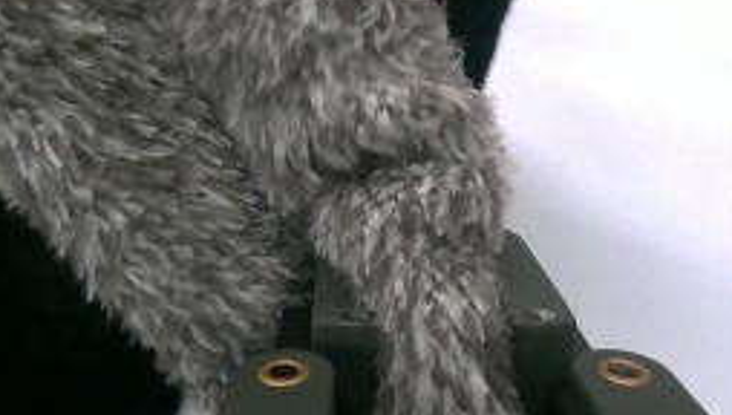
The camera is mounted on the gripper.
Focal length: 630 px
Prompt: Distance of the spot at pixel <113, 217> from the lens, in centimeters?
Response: 10.9 cm

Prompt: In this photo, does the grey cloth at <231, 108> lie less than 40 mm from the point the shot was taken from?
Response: no

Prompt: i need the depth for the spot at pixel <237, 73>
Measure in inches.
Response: 4.3 in

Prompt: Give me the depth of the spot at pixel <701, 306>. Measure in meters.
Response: 0.161 m

